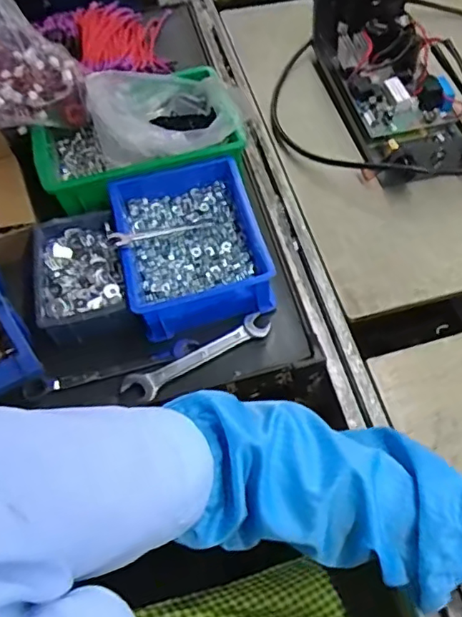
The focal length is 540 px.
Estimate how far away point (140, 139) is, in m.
0.630
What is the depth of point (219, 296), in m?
0.586
